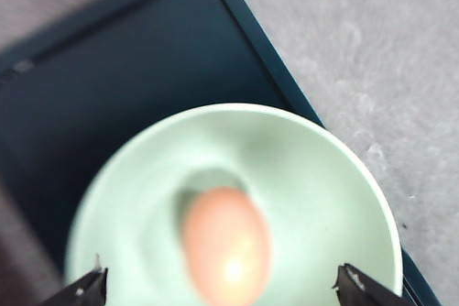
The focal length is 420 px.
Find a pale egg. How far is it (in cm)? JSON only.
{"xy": [226, 238], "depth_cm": 20.2}
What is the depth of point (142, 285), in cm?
21.7
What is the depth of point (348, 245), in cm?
20.8
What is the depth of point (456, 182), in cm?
25.0
